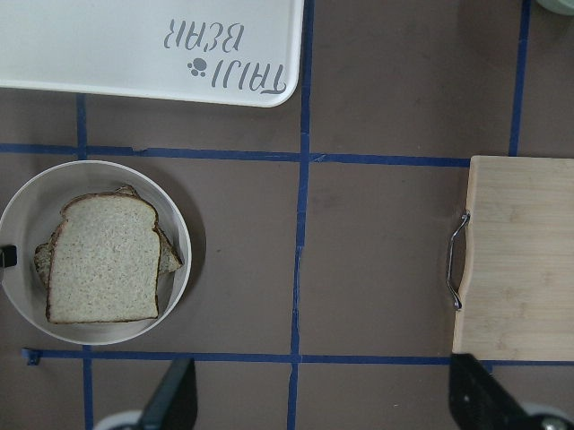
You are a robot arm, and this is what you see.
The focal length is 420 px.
1. I want to know how far the surface at (321, 133) is from the camera. (in cm)
46.3 cm
2. Work out how far the surface at (55, 15) is from the camera's viewpoint. (in cm)
43.6 cm
3. Distance of the surface at (16, 346) from the lens (cm)?
48.6 cm
4. how far away is the surface at (131, 254) from the camera in this shot
(in cm)
44.0 cm
5. Depth reading at the surface at (280, 262) (cm)?
48.1 cm
